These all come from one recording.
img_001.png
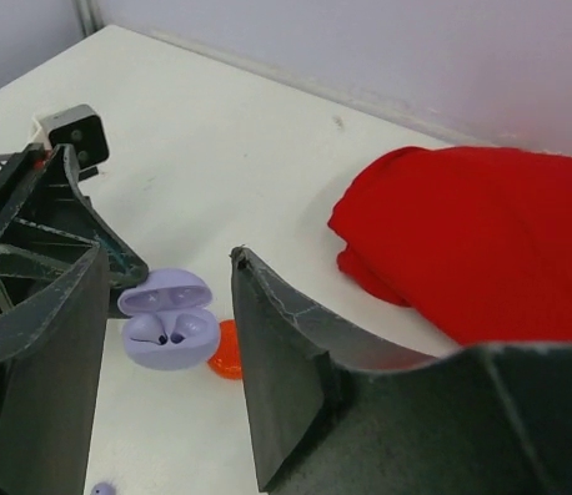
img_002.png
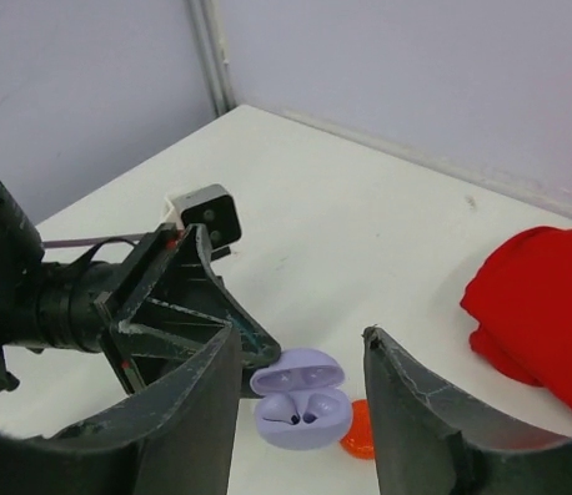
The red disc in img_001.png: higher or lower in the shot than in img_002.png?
higher

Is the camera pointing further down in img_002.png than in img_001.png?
no

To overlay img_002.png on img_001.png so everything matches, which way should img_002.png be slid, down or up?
up

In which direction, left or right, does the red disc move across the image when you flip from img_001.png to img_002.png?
right

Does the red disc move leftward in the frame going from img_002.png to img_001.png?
yes

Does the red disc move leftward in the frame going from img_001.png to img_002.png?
no

